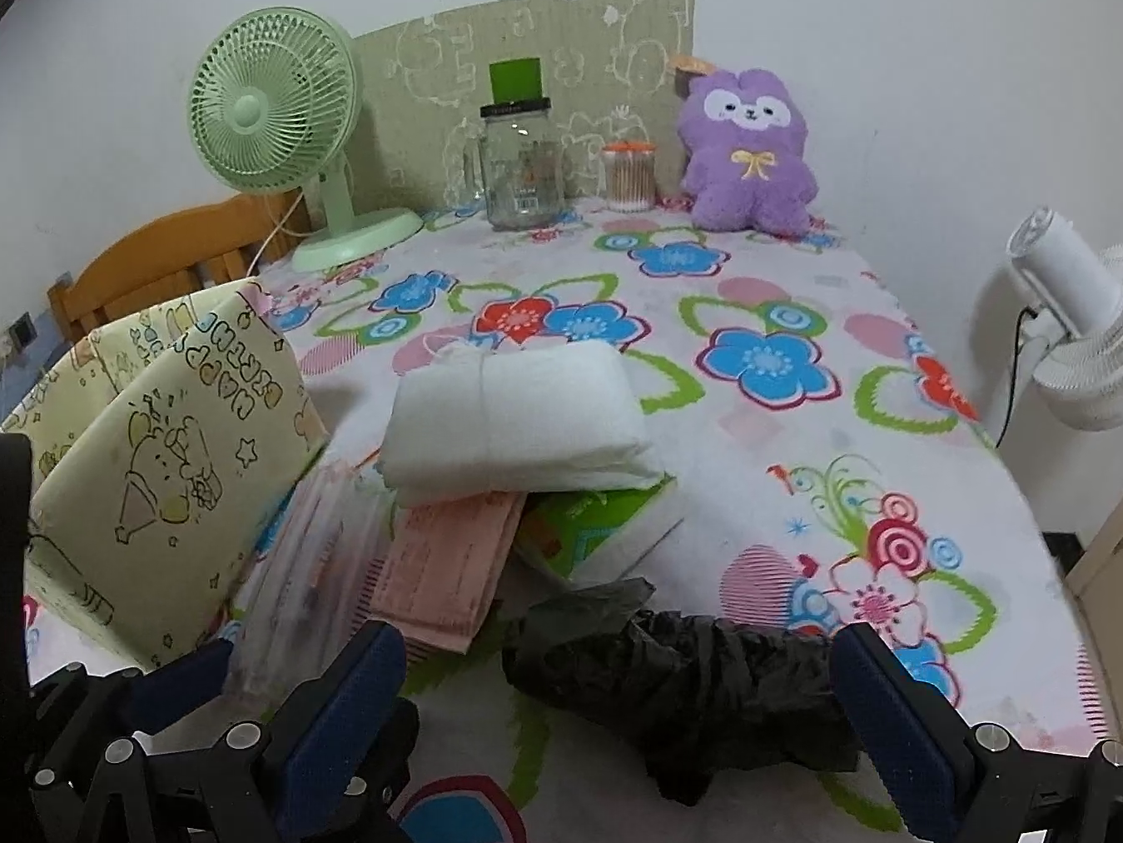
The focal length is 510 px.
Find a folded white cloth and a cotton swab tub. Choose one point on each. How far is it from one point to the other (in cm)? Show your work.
Folded white cloth: pixel (521, 418), depth ≈ 16.1 cm
Cotton swab tub: pixel (629, 177), depth ≈ 49.0 cm
Offset across the image ≈ 31.4 cm
Depth offset = 49.0 - 16.1 = 32.9 cm
Distance = √(offset across the image² + depth offset²) = √(31.4² + 32.9²) = 45.5 cm
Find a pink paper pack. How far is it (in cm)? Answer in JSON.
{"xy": [446, 560], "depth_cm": 15.4}
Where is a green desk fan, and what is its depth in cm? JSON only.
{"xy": [280, 118], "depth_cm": 32.0}
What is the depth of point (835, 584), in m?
0.171
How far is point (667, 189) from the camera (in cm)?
56.5
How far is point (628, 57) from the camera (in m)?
0.452
